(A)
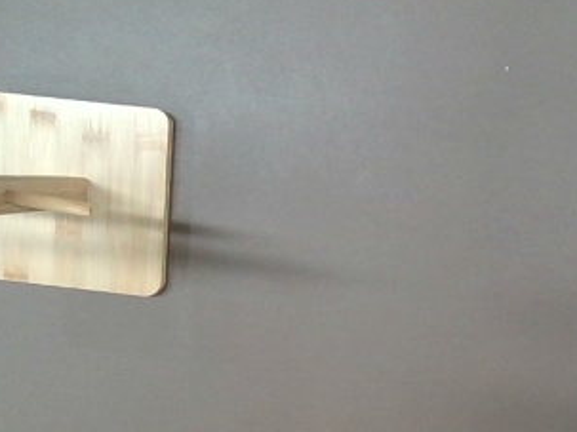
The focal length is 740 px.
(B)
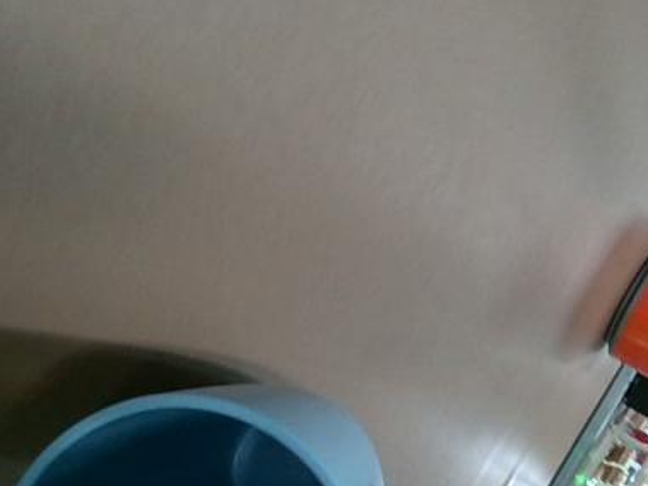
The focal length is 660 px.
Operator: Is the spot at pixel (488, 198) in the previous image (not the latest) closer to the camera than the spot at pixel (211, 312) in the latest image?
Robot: No.
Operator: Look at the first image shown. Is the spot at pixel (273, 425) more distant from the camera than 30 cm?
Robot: Yes.
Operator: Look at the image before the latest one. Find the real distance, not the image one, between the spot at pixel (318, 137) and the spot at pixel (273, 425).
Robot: 25.9 cm.
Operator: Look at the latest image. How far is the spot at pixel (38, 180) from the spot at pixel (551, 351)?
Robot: 57.5 cm.
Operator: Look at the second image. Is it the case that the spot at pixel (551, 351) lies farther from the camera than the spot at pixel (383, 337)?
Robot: Yes.
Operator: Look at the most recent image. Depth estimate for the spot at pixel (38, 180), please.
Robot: 13.5 cm.
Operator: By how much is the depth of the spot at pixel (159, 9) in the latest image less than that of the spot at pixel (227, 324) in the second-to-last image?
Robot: 52.5 cm.
